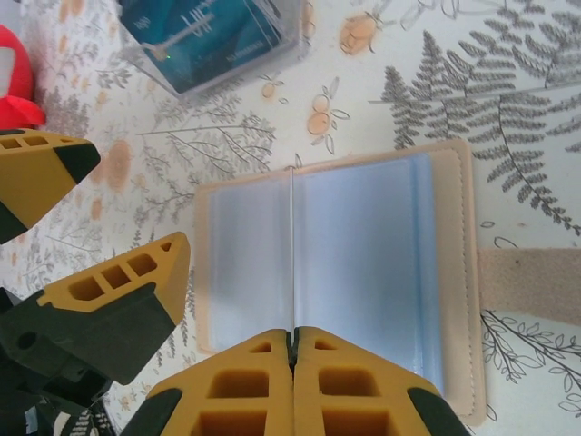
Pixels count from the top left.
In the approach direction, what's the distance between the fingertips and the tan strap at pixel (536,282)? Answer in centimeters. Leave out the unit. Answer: 2.9
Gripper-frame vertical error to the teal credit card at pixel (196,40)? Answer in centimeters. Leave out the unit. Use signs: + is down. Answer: -7.3
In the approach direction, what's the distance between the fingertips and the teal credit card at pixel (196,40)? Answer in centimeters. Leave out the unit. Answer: 15.4
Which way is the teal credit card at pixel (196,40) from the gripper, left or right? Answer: left
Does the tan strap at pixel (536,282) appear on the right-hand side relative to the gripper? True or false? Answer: true
